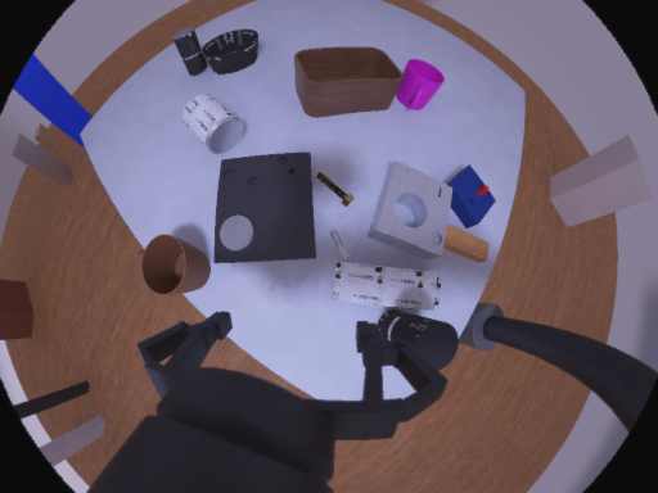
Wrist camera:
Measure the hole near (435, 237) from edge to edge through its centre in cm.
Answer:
2.3 centimeters
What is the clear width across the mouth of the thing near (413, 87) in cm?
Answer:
7.8 centimeters
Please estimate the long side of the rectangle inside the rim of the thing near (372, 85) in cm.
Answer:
17.5 centimeters
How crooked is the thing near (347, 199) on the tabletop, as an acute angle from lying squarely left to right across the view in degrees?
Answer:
43 degrees
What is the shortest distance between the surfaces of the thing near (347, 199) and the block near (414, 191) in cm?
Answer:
3.7 centimeters
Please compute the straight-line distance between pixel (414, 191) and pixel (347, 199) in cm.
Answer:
10.1 centimeters
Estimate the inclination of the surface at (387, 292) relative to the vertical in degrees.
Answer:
77 degrees
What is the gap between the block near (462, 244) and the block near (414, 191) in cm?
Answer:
1.0 centimeters
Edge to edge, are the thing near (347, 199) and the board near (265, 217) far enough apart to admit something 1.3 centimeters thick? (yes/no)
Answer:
No
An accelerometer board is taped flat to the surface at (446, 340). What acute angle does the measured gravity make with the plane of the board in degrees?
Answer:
90 degrees
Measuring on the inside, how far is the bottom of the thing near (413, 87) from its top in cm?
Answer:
8.5 centimeters
